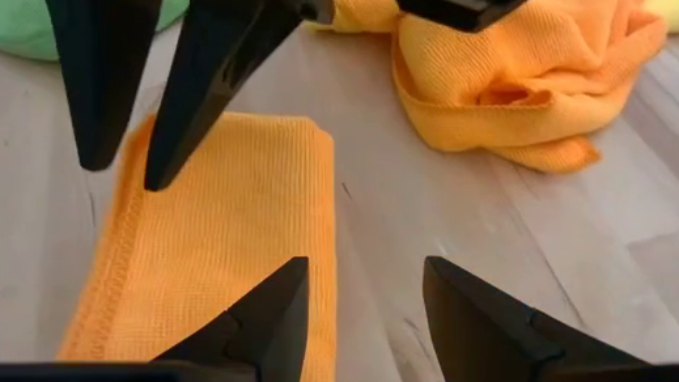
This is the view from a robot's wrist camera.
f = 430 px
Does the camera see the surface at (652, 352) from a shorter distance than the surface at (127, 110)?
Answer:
No
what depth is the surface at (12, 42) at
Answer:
250 mm
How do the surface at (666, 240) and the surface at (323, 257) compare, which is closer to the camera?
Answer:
The surface at (323, 257)
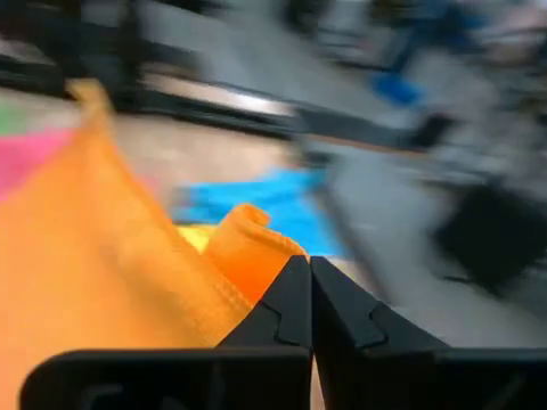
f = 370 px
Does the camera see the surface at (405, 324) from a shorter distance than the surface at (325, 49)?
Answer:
Yes
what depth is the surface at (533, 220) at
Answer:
1956 mm
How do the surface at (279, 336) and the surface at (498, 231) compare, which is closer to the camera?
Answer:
The surface at (279, 336)
